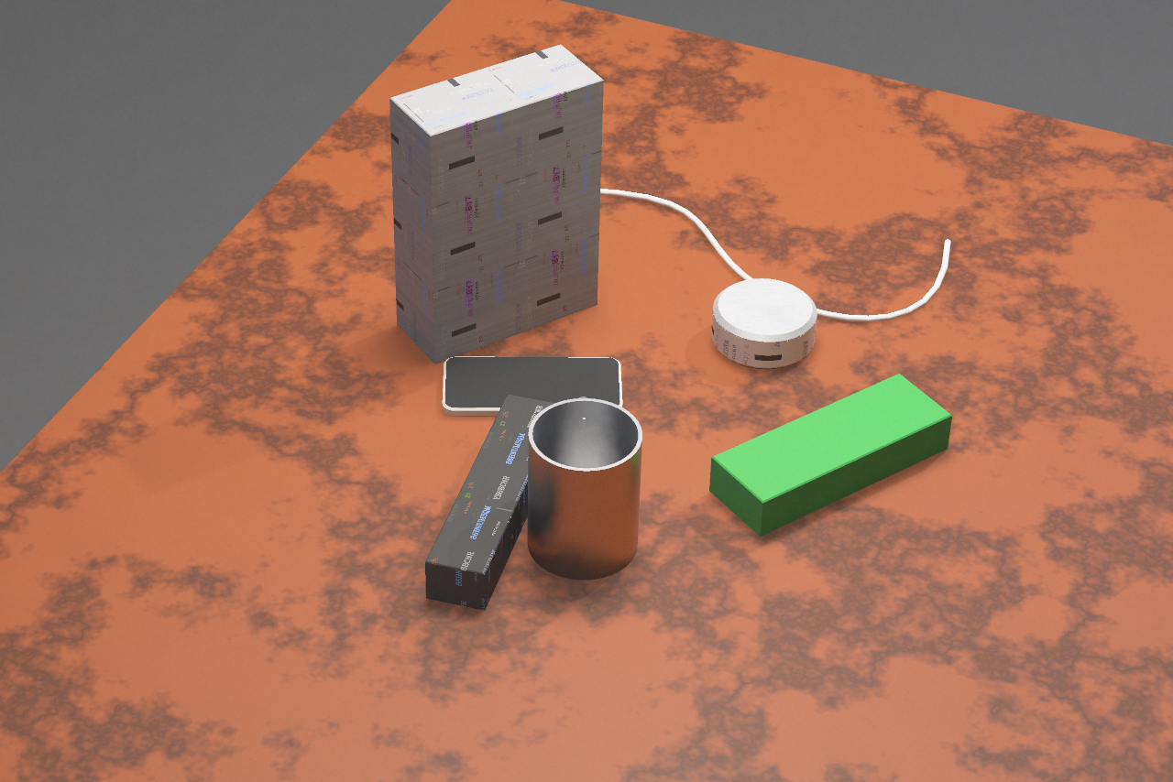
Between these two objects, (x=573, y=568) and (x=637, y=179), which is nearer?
(x=573, y=568)

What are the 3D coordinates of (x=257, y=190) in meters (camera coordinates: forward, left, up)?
(3.490, 0.447, 0.274)

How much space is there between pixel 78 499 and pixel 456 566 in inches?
12.29

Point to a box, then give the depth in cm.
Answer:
[485,513], 188.0 cm

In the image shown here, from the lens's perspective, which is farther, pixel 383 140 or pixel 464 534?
pixel 383 140

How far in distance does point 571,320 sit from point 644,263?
10.3cm

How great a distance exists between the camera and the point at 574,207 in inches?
81.31

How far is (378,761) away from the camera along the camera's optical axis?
5.695 ft

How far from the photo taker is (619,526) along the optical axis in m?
1.86

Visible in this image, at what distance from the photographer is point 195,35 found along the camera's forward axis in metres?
3.80

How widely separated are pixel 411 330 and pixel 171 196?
4.785 feet

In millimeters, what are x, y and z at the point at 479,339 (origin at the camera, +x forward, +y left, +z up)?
(2088, 87, 42)

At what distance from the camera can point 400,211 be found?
203.3 centimetres

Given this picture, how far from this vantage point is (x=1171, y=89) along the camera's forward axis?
147.29 inches

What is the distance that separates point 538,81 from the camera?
78.79 inches

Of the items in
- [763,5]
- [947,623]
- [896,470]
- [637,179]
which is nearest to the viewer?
[947,623]

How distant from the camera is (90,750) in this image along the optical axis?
5.703 feet

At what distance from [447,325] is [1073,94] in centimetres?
189.3

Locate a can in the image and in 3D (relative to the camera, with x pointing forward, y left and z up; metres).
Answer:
(763, 323), at (2.071, -0.143, 0.054)
